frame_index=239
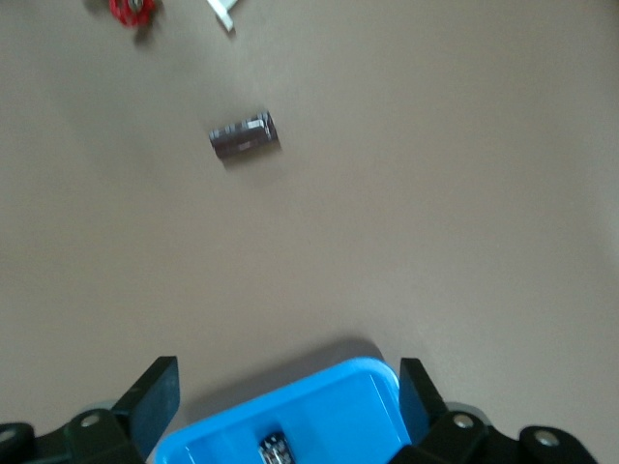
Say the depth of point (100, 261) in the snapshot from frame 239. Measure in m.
0.388 m
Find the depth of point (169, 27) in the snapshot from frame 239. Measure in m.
0.370 m
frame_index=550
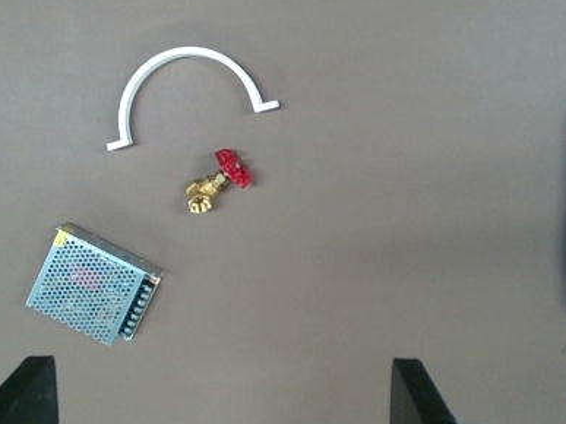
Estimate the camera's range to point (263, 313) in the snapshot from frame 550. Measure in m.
0.686 m
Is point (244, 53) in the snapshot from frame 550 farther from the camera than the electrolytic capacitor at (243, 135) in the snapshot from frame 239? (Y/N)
Y
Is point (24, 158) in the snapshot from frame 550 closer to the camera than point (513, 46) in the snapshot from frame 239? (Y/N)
N
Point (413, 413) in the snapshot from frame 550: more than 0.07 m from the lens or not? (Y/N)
Y
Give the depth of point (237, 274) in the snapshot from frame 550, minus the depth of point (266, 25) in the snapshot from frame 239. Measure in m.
0.308 m
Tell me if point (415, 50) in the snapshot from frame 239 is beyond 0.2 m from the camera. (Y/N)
Y
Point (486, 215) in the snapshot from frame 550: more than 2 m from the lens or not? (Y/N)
N
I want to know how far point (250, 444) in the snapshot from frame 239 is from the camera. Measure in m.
0.402 m
